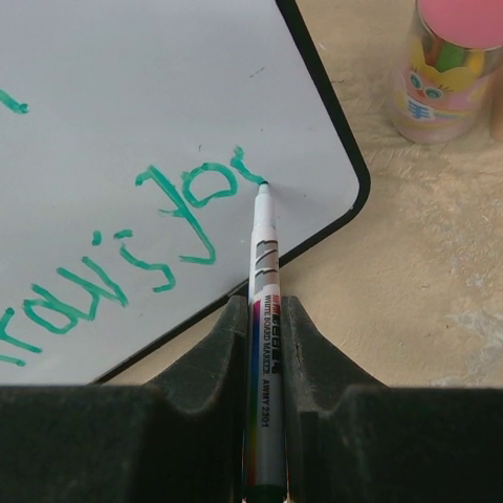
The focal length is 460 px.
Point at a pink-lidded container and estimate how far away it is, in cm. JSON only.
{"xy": [463, 34], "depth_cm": 15.3}
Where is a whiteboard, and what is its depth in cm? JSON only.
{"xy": [57, 135], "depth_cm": 15.0}
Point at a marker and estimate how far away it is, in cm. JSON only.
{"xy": [266, 444], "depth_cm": 9.3}
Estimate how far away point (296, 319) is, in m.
0.119
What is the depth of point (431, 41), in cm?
16.8
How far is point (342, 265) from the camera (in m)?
0.249
